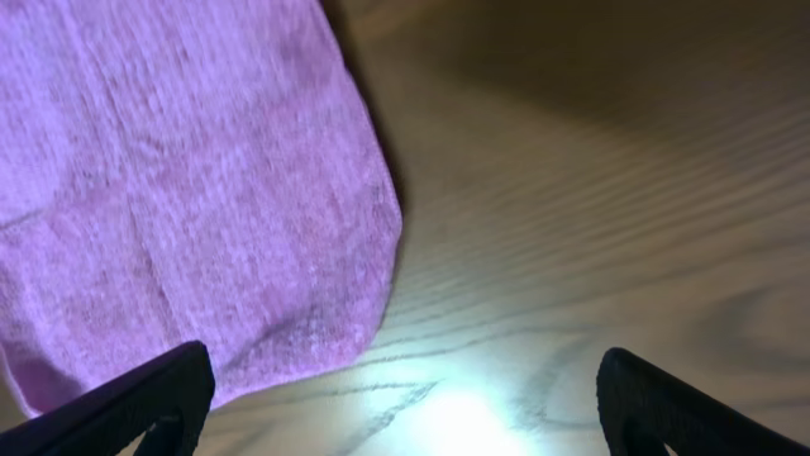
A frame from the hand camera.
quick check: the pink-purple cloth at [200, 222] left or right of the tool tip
left
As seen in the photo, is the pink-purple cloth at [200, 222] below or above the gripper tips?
above
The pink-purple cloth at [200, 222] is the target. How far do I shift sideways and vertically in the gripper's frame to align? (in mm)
left by 122 mm / down by 29 mm
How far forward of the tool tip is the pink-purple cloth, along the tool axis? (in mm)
153 mm
